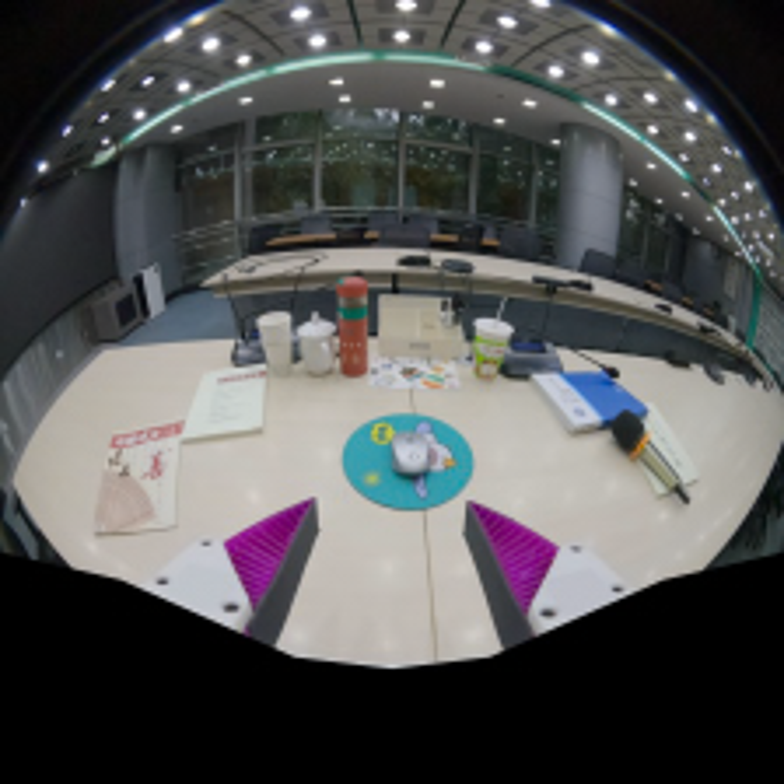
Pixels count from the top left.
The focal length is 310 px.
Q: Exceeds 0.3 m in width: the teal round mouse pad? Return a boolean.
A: false
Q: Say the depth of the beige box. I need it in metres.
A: I'd say 0.808 m.
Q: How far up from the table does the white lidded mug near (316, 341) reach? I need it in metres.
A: I'd say 0.121 m.
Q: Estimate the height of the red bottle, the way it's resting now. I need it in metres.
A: It's 0.220 m tall.
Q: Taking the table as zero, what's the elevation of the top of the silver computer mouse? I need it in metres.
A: It reaches 0.037 m.
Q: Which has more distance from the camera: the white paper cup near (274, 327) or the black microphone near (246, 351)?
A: The black microphone, by depth.
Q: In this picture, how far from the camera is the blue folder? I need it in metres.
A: Maybe 0.644 m.
